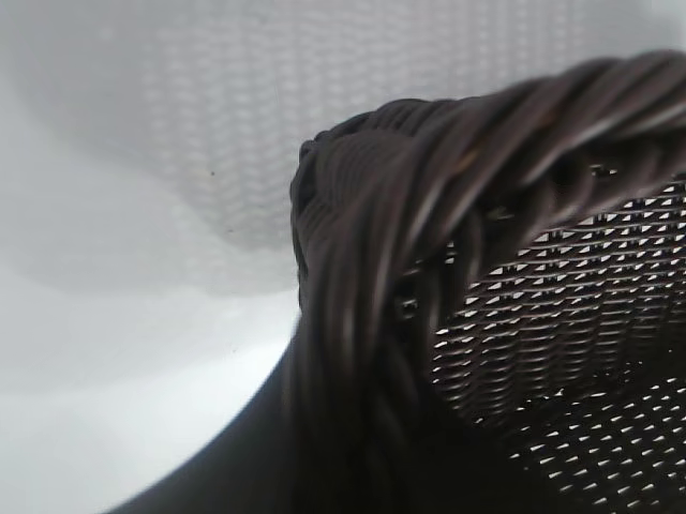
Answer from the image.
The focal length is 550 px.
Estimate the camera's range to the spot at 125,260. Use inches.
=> 9.2 in
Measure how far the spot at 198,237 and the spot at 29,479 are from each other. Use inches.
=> 5.3 in
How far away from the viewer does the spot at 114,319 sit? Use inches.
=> 9.5 in
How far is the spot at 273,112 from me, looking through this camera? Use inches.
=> 9.3 in
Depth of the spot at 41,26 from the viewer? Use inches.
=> 7.7 in
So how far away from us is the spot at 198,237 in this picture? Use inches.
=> 9.5 in
